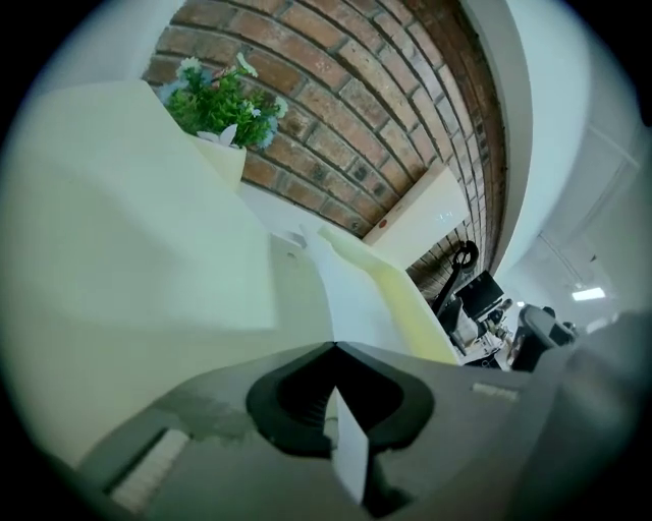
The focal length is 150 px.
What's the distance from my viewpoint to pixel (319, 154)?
10.9 inches
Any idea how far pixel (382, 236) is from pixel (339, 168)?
8.6 inches
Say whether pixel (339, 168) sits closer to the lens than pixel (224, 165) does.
Nope
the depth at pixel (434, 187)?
12.9 inches
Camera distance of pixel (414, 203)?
14.1 inches
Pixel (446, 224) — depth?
16.9 inches
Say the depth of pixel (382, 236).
16.6 inches
